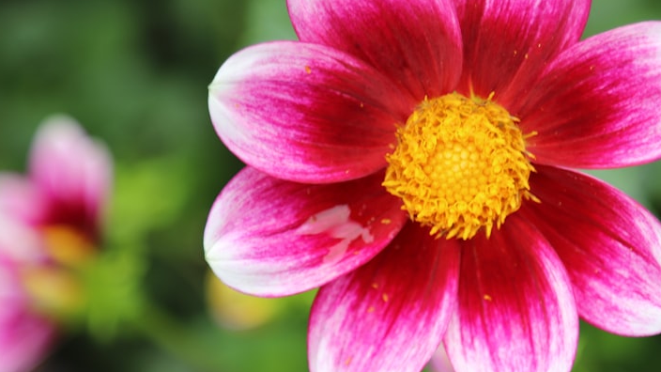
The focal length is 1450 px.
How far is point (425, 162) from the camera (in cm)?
21.8
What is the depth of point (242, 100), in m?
0.203
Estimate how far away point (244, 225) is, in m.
0.206
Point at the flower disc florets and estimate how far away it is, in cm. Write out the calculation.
Location: (459, 165)
Endpoints: (410, 116), (508, 214)
Apparent span = √((508 − 410)² + (214 − 116)²) = 139 px
Physical span ≈ 2.1 cm
Distance = focal length × physical span / apparent span = 1450 × 2.1 / 139 = 21.9 cm
